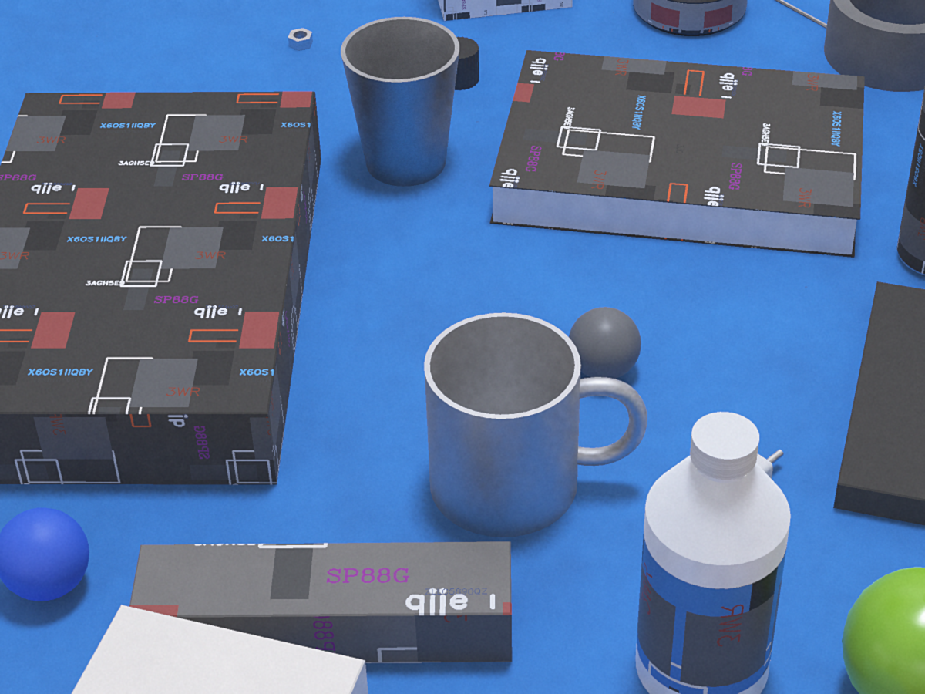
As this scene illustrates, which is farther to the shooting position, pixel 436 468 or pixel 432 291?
pixel 432 291

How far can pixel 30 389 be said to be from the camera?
1.010m

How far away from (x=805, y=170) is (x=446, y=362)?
1.048 ft

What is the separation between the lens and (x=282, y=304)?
1.059 metres

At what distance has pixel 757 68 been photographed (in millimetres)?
1273

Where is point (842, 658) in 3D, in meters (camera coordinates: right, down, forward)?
(0.192, 0.157, 0.932)

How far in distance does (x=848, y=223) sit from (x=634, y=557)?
29.4 centimetres

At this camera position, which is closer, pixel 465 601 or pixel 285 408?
pixel 465 601

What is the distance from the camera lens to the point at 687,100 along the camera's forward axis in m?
1.246

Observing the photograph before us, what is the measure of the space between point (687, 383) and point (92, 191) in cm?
38.5

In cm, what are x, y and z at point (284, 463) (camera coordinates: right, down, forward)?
(-10.1, 6.6, 104.3)

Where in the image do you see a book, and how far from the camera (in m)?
(683, 153), 1.201 m

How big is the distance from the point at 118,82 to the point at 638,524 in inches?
21.98

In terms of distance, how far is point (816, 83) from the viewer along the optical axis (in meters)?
1.257

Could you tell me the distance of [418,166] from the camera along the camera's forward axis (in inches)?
48.08

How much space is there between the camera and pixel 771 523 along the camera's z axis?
83.7 cm

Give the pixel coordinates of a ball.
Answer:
[42,554]

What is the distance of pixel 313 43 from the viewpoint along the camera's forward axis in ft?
4.481

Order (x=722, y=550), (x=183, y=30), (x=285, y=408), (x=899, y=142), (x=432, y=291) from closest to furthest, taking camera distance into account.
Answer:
1. (x=722, y=550)
2. (x=285, y=408)
3. (x=432, y=291)
4. (x=899, y=142)
5. (x=183, y=30)
